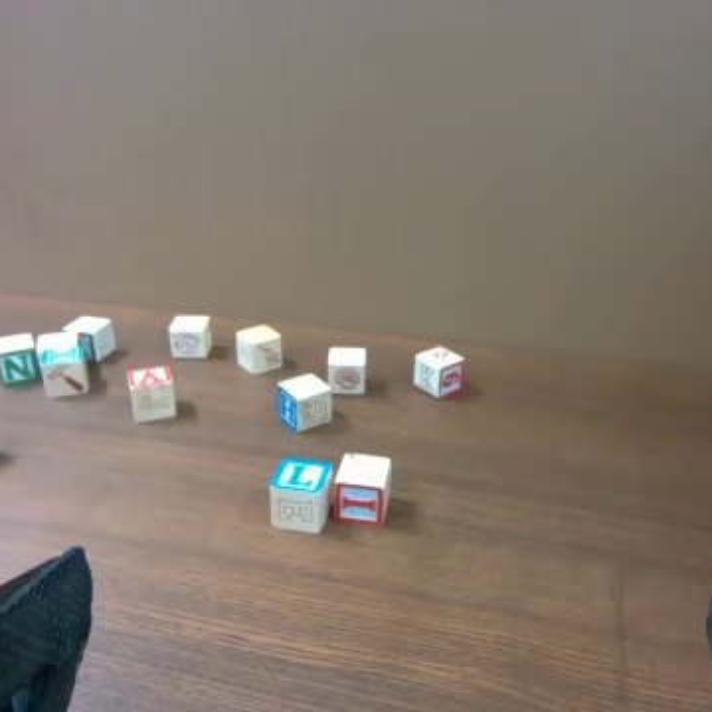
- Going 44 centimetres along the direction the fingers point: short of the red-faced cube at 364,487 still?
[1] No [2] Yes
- [1] No
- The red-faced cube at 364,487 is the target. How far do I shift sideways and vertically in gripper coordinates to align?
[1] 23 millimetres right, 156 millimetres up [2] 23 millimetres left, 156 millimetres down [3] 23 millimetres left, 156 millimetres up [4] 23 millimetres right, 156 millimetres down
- [2] 23 millimetres left, 156 millimetres down
